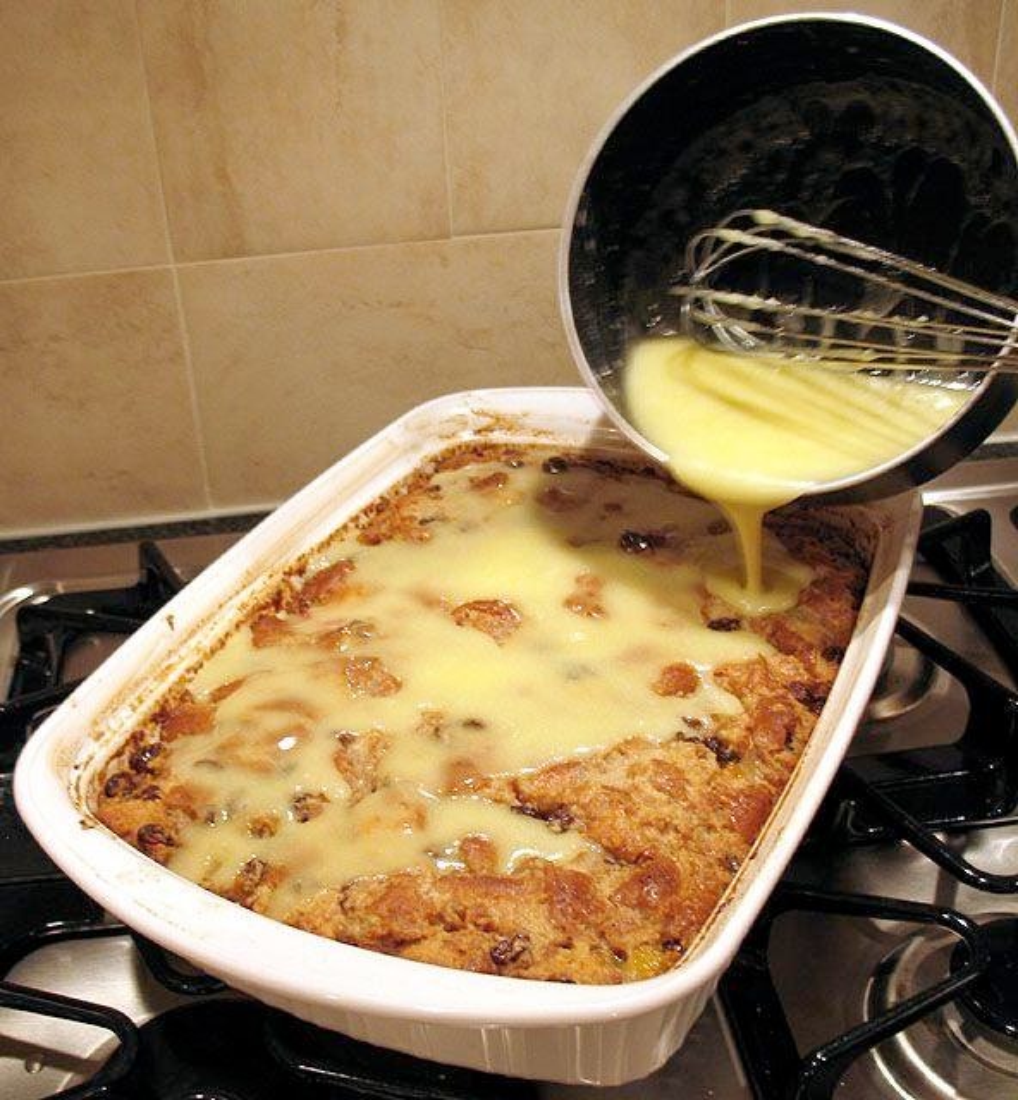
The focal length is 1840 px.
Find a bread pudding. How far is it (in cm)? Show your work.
Location: (497, 722)
Endpoints: (110, 825), (853, 619)
Apparent size = √((853 − 110)² + (825 − 619)²) = 771 px
Physical size ≈ 26.7 cm
Distance from the camera = focal length × physical size / apparent size = 1840 × 26.7 / 771 = 63.7 cm
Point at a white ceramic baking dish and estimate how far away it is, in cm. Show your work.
Location: (358, 973)
Endpoints: (21, 808), (833, 774)
Apparent size = √((833 − 21)² + (808 − 774)²) = 813 px
Physical size ≈ 24.8 cm
Distance from the camera = focal length × physical size / apparent size = 1840 × 24.8 / 813 = 56.1 cm
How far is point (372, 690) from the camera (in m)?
0.65
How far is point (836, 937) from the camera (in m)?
0.63
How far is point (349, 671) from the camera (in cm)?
65.5
